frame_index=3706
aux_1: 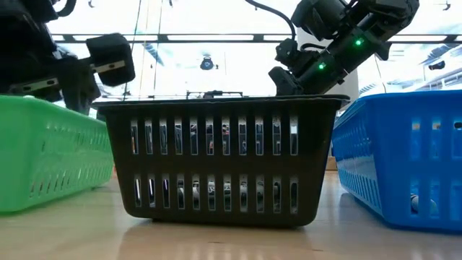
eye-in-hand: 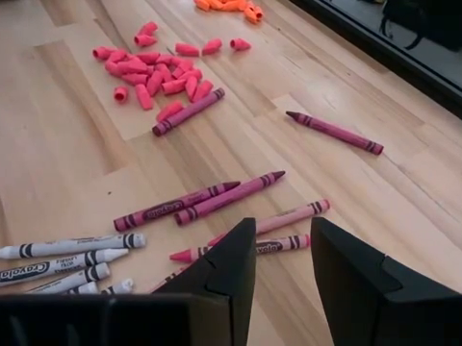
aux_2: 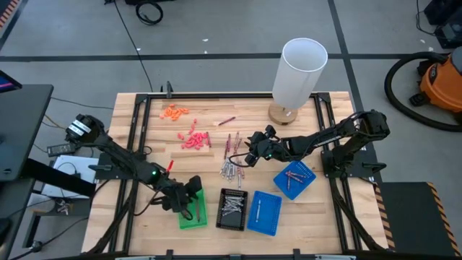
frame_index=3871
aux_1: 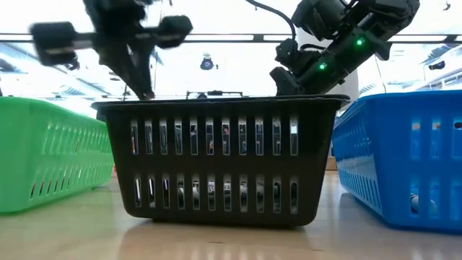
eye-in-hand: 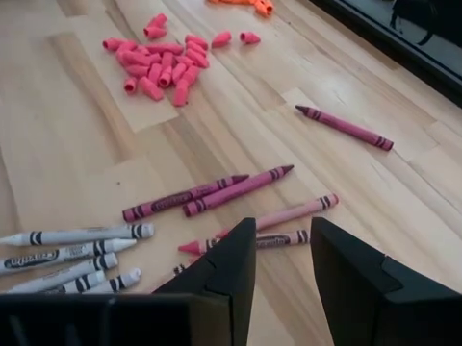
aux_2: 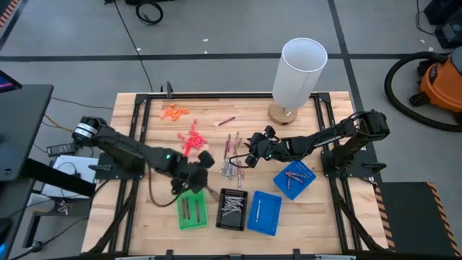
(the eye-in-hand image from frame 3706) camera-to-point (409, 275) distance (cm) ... 6
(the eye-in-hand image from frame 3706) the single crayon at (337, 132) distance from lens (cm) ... 27
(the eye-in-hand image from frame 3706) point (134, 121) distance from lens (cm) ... 28
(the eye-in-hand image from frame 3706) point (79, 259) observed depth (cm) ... 20
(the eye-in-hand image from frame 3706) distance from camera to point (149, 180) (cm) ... 24
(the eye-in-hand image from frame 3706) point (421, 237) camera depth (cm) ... 21
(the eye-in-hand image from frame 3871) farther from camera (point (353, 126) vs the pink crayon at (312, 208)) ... point (353, 126)
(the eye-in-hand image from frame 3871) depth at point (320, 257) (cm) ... 9
